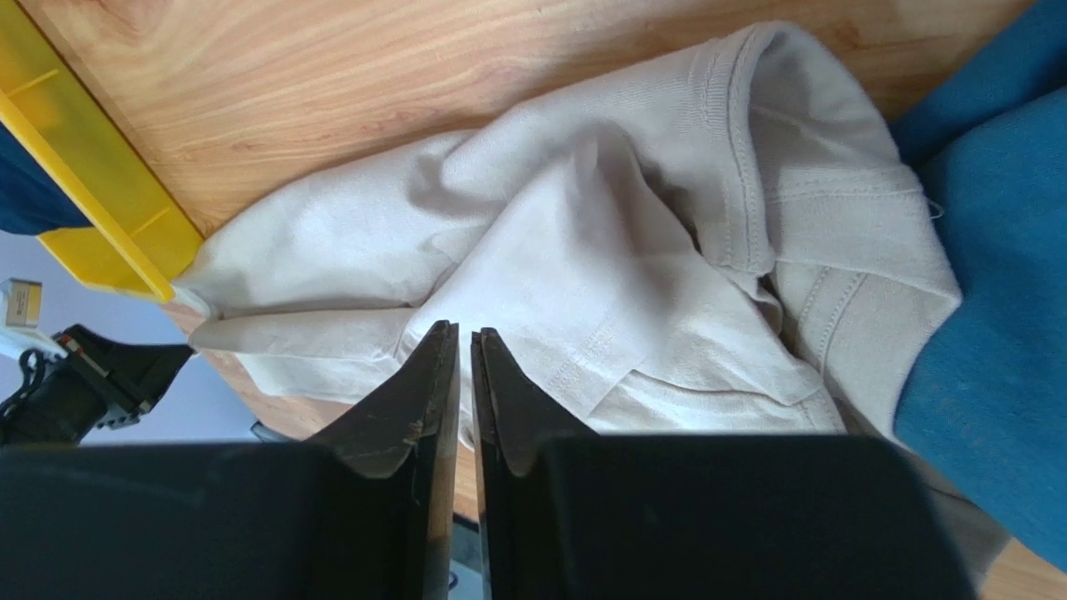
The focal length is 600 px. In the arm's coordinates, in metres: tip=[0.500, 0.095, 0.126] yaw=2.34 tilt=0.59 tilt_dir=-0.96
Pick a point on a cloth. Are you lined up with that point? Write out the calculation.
Cloth: at (981, 133)
Going straight down, the gripper lands at: (591, 177)
Gap right in the image ≈ 0.087 m
Gap up in the image ≈ 0.041 m
Image right, in the arm's axes = (cos(yaw), sin(yaw)) = (cos(2.34), sin(2.34)) = (-0.696, 0.718)
Image up, in the arm's axes = (-sin(yaw), cos(yaw)) = (-0.718, -0.696)
Move = gap right × image right + gap up × image up = 0.087 × (-0.696, 0.718) + 0.041 × (-0.718, -0.696) = (-0.090, 0.034) m
New position = tip + move = (0.500, 0.095) + (-0.090, 0.034) = (0.410, 0.129) m
Distance to move = √((-0.090)² + 0.034²) = 0.096 m
Lined up (within 0.02 m)? 0.096 ≥ 0.02, so no
